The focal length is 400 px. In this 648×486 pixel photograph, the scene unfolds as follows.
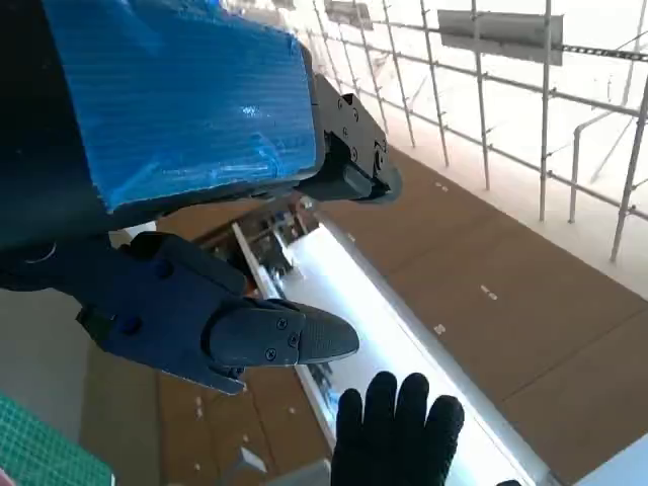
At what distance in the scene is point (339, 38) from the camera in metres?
4.437

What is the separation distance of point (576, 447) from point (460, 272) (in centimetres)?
101.6

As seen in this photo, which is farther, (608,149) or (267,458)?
(608,149)

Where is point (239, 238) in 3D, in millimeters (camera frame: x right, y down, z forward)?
(-725, -61, 3458)

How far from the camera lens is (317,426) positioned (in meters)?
1.863

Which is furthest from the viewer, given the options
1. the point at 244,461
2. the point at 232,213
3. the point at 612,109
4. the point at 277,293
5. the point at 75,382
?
the point at 232,213

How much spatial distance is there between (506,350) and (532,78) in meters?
1.856

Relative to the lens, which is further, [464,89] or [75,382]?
[464,89]

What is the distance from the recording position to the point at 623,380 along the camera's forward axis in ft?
5.090

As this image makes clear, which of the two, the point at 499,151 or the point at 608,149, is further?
the point at 499,151

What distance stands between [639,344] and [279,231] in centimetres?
282.2

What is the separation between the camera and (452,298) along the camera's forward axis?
2.156m

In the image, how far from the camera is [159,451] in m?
2.042

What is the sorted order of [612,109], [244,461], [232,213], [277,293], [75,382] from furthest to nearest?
1. [232,213]
2. [277,293]
3. [612,109]
4. [75,382]
5. [244,461]

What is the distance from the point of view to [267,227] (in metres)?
3.906

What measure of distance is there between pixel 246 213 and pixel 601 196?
2.895 meters

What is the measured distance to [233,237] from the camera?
11.945ft

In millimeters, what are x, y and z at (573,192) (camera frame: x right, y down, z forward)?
(1700, -357, 2669)

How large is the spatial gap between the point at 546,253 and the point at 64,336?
2.469 metres

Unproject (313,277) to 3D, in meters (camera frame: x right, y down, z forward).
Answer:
(-0.074, 0.254, 3.117)

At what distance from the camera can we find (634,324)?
5.543ft

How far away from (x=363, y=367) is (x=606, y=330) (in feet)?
4.022

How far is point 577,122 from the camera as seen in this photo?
2.483m
